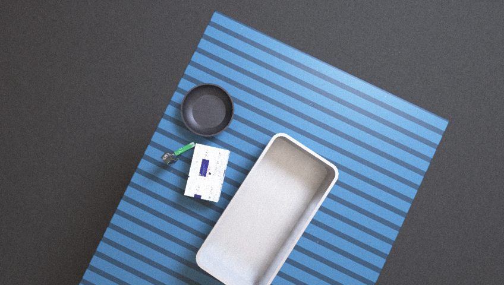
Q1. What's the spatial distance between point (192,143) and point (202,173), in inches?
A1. 3.2

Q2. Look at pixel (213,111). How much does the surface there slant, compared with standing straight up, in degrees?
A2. 90

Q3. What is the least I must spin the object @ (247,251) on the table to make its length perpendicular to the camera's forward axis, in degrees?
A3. 57

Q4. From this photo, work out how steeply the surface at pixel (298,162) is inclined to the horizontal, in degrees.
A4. 0

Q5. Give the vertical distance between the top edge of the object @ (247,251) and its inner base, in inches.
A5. 3.2

